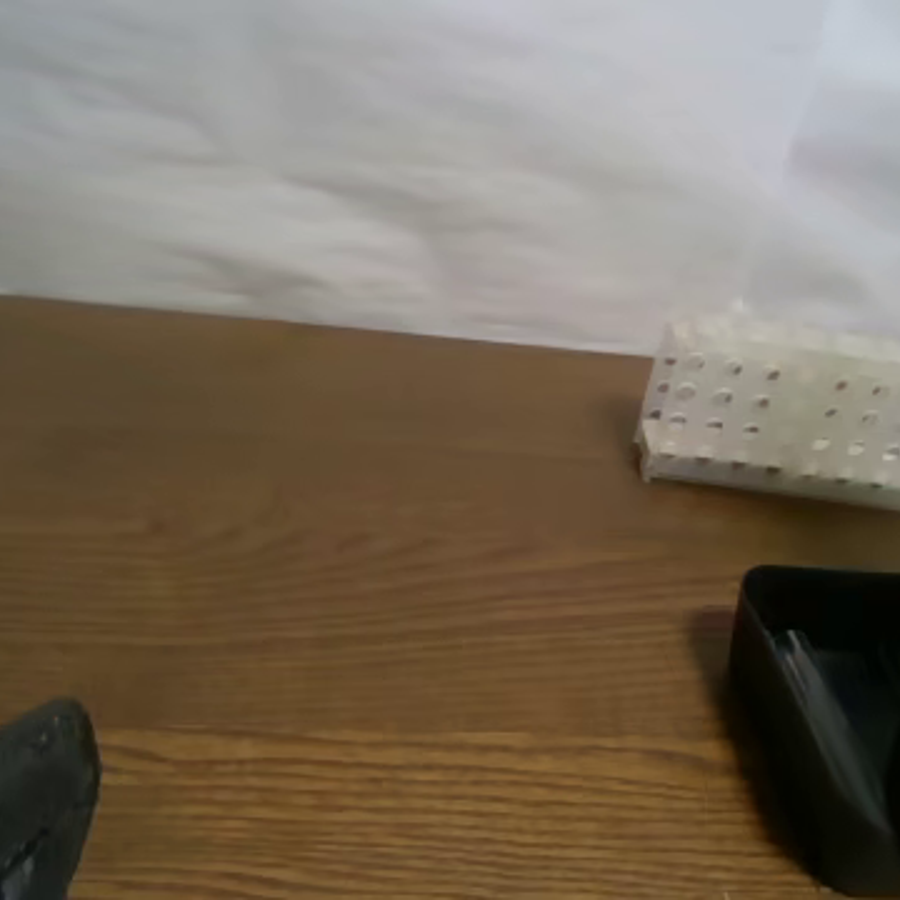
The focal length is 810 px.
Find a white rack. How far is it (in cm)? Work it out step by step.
Position in the image: (803, 426)
Opposite edges: (798, 492), (820, 331)
Span in the image = sqrt((820 - 798)^2 + (492 - 331)^2) = 162 px
Physical span ≈ 10.0 cm
Distance = focal length * physical span / span in the image = 810 * 10.0 / 162 = 50.0 cm
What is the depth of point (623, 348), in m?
0.660
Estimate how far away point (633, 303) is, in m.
0.640
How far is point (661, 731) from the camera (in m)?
0.328
